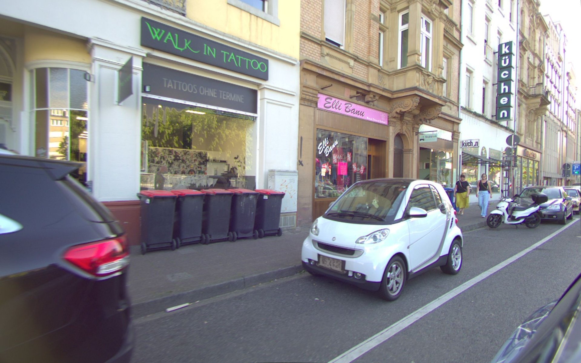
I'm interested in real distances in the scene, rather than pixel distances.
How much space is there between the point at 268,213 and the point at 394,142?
6.83 m

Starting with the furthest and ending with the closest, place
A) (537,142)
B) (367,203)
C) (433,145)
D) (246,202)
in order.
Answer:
(537,142) > (433,145) > (246,202) > (367,203)

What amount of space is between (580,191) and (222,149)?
19456 mm

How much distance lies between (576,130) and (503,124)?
39.9 meters

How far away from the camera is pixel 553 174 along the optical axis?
33.3 metres

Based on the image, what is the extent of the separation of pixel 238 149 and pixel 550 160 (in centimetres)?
3767

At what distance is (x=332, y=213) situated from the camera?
474 centimetres

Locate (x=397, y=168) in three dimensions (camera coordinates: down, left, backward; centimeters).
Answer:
(-41, -474, -1281)

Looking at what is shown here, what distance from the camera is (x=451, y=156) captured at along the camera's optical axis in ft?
51.0

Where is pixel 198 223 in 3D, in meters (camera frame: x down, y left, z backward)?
(0.84, 1.70, -5.81)

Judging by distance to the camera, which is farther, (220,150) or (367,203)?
(220,150)

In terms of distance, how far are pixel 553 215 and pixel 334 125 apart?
9.79 metres

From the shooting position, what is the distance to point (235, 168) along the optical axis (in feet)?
33.2

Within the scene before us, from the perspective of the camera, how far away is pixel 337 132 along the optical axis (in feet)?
33.7

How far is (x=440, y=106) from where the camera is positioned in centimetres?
1429

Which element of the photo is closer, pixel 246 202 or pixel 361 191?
pixel 361 191

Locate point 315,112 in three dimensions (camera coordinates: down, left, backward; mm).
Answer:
(-1829, -840, -8757)

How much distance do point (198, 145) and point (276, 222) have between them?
6286 millimetres

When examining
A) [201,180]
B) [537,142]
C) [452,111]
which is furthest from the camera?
[537,142]

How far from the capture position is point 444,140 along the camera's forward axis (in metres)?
14.5

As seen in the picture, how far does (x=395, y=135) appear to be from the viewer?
38.6 ft

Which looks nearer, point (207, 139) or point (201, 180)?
point (201, 180)

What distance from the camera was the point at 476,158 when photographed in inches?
720
